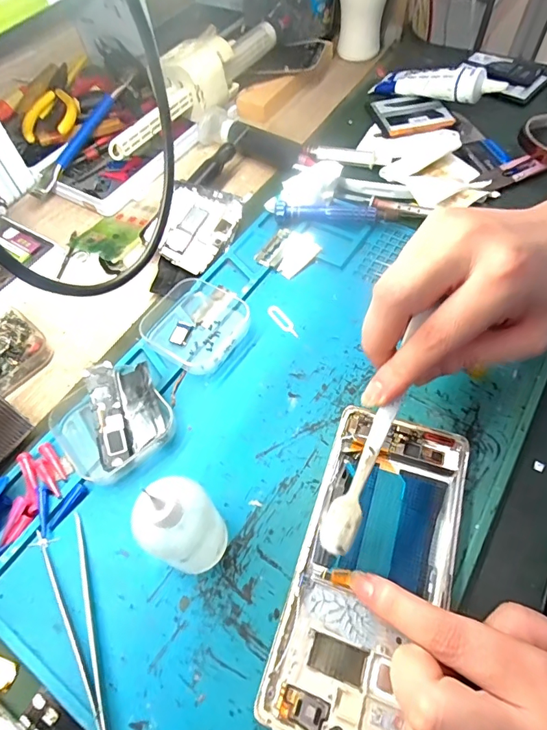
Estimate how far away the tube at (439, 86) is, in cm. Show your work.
Endpoints: (385, 76), (506, 88)
Real span ≈ 12.4 cm
Span in the image = √((506 − 385)² + (88 − 76)²) = 122 px
Focal length ≈ 430 px
Depth = focal length × real span / span in the image = 430 × 12.4 / 122 = 43.7 cm
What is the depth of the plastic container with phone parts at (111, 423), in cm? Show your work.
Endpoints: (64, 454), (155, 386)
Real span ≈ 7.1 cm
Span in the image = √((155 − 64)² + (454 − 386)²) = 114 px
Depth = focal length × real span / span in the image = 430 × 7.1 / 114 = 26.8 cm
